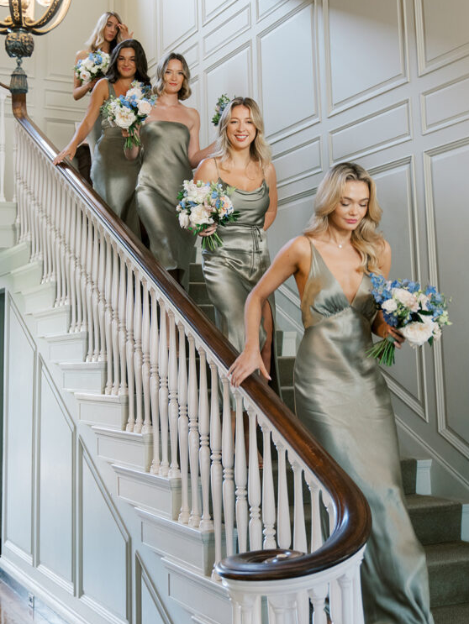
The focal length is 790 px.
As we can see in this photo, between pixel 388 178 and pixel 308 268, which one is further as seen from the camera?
pixel 388 178

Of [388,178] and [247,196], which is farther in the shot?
[388,178]

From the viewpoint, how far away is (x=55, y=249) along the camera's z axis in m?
5.43

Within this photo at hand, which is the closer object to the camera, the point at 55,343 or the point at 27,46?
the point at 27,46

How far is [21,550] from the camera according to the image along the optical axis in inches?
256

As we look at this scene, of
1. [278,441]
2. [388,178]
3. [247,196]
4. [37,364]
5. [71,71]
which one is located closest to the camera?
[278,441]

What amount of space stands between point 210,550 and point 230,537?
35 cm

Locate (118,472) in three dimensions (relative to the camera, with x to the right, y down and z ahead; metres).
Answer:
(-0.66, 0.91, 4.50)

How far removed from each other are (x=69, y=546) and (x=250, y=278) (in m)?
2.52

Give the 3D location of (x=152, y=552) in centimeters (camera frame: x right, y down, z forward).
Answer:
(-43, 127, 421)

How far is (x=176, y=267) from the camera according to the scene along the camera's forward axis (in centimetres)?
491

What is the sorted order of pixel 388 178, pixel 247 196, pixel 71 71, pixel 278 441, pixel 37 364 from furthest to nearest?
1. pixel 71 71
2. pixel 37 364
3. pixel 388 178
4. pixel 247 196
5. pixel 278 441

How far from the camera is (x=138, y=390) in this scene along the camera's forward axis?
4.14 metres

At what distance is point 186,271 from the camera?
198 inches

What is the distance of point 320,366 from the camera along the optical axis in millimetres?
3363

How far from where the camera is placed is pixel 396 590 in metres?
3.21

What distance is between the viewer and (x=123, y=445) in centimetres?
439

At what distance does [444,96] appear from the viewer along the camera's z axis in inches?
187

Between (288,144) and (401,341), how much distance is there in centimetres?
335

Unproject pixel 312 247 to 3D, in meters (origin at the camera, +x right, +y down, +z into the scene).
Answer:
(0.33, -0.28, 3.38)

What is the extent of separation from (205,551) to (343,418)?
34.6 inches

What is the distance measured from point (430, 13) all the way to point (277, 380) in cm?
249

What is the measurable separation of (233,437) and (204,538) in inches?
18.8
